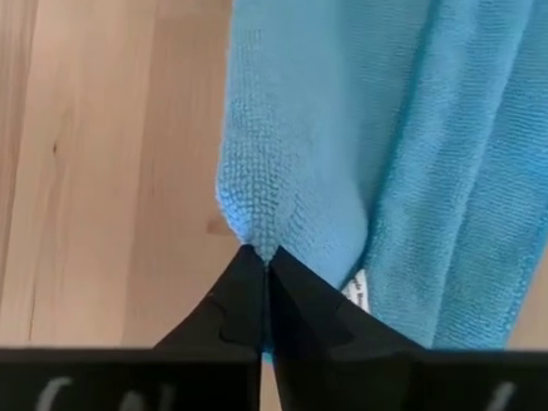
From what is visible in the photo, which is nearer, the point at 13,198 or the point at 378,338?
the point at 378,338

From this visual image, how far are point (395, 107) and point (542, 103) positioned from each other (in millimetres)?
61

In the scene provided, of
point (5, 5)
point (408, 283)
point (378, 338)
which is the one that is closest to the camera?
point (378, 338)

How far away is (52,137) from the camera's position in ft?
0.829

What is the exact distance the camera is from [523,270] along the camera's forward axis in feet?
0.601

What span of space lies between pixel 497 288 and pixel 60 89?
270 millimetres

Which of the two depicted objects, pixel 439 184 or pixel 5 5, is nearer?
pixel 439 184

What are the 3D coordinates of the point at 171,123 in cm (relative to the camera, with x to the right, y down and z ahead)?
(-6.2, -4.9, 23.7)

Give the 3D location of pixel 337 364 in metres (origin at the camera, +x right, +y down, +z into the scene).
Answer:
(0.009, 0.022, 0.057)

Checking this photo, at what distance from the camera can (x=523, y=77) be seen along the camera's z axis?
0.197 metres

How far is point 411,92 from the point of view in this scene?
202 millimetres

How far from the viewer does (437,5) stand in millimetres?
205

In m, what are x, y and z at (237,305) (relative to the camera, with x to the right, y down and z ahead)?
(-0.007, 0.018, 0.072)

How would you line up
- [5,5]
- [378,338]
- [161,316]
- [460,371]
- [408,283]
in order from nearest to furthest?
[460,371] < [378,338] < [408,283] < [161,316] < [5,5]

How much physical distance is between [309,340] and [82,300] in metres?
0.215

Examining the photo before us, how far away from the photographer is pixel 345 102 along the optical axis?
0.657ft

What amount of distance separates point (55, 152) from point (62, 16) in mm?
94

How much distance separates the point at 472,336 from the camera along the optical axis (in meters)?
0.179

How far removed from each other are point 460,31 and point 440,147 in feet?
0.185

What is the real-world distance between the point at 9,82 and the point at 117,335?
0.629 ft

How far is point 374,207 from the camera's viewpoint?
19.3cm

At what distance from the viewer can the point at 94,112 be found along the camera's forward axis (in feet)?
0.813
